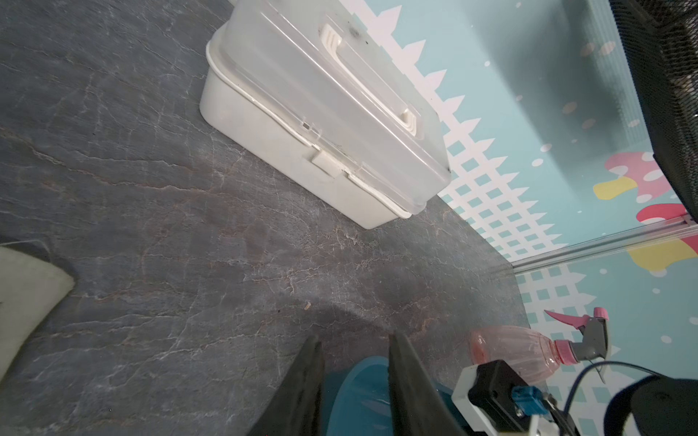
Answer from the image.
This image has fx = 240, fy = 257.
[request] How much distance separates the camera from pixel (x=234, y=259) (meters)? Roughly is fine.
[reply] 0.21 metres.
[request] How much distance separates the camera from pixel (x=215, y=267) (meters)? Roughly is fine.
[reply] 0.20 metres.
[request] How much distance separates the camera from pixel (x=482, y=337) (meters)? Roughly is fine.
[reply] 0.43 metres.
